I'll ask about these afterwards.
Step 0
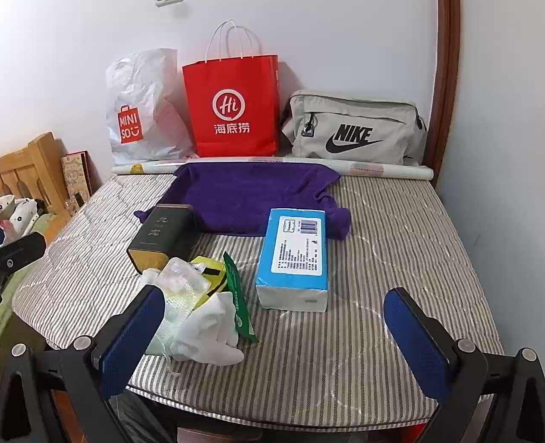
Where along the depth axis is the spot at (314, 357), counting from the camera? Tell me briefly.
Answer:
I'd estimate 0.293 m.
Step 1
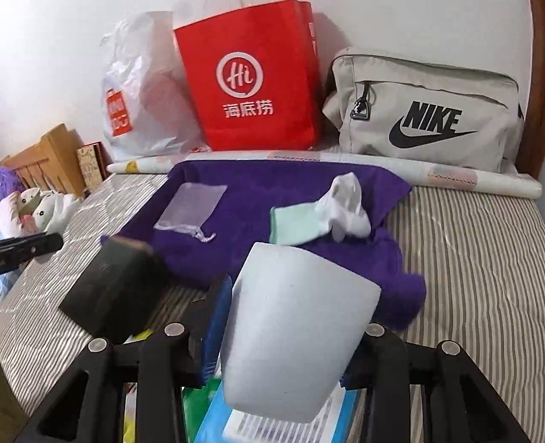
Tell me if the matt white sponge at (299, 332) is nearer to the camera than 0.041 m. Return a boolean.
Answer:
False
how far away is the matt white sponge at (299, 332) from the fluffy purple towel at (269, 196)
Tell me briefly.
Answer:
About 0.310 m, straight-line.
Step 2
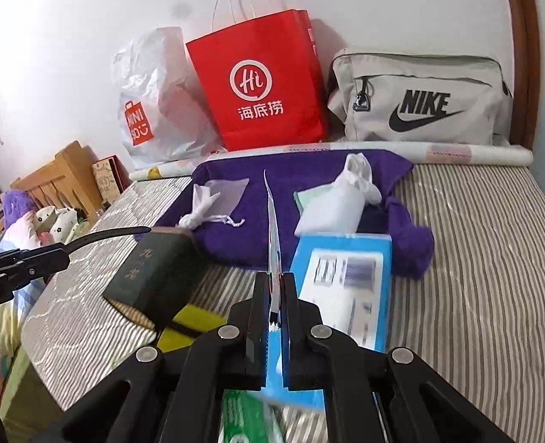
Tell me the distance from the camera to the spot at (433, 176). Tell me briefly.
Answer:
It's roughly 0.355 m from the lens.
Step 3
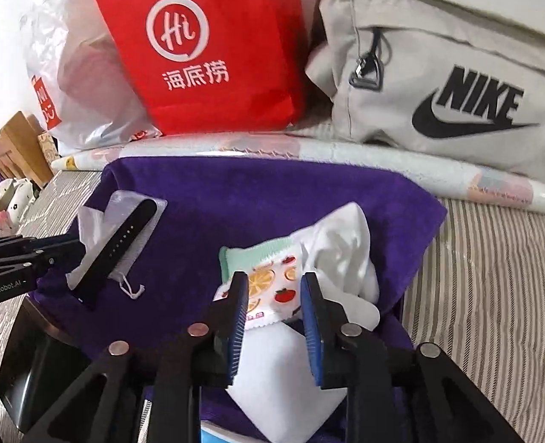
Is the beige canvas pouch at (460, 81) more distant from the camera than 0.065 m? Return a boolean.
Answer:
True
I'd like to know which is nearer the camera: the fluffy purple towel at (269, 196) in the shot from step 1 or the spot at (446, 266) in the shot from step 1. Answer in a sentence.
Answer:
The nearer one is the spot at (446, 266) in the shot from step 1.
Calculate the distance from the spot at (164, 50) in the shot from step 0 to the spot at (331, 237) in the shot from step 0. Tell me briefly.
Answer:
My estimate is 0.614 m.
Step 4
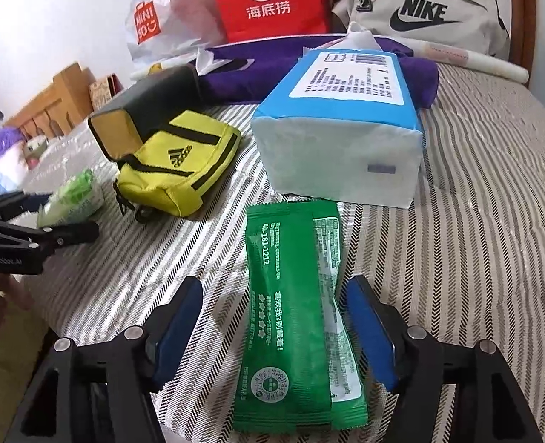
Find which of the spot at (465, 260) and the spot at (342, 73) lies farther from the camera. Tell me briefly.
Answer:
The spot at (342, 73).
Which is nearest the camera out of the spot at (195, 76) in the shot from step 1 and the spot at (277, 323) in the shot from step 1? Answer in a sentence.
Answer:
The nearer one is the spot at (277, 323) in the shot from step 1.
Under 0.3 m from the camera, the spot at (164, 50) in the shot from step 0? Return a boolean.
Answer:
False
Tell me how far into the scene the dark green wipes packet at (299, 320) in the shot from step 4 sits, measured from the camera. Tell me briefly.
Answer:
About 0.111 m from the camera.
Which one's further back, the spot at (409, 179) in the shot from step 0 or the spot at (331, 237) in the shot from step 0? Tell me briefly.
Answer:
Probably the spot at (409, 179) in the shot from step 0.
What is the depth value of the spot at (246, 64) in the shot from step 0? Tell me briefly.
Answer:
0.545 m.
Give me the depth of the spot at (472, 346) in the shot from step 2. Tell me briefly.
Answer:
It's roughly 0.169 m from the lens.
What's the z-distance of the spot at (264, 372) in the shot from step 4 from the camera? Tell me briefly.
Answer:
Around 0.100 m.
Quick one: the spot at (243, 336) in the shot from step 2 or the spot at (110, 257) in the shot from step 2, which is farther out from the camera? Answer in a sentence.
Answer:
The more distant is the spot at (110, 257) in the shot from step 2.
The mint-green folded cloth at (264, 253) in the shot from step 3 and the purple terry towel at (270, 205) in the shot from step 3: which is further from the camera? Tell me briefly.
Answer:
The purple terry towel is further away.
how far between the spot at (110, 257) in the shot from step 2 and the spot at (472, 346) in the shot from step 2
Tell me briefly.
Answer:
0.541 m or so.
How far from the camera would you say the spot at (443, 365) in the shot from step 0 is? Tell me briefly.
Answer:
Roughly 0.058 m.
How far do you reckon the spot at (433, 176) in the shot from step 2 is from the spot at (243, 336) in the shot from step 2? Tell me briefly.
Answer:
Looks like 0.399 m.
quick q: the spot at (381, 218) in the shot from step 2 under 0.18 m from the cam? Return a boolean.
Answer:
False
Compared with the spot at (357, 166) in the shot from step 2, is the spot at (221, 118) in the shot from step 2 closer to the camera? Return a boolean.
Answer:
False
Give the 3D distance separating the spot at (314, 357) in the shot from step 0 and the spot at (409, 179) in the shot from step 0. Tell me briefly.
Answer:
Roughly 0.511 m in a straight line.
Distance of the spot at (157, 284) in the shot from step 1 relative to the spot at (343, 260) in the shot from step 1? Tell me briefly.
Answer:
I get 0.206 m.
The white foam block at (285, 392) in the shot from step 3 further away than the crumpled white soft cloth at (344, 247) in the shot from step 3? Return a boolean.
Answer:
False
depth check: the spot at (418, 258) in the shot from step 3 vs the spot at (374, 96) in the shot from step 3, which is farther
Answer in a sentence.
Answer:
The spot at (374, 96) in the shot from step 3 is further.
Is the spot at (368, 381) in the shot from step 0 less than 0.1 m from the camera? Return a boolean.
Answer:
False
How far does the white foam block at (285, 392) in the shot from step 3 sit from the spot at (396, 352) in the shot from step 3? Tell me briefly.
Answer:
About 0.056 m, straight-line.
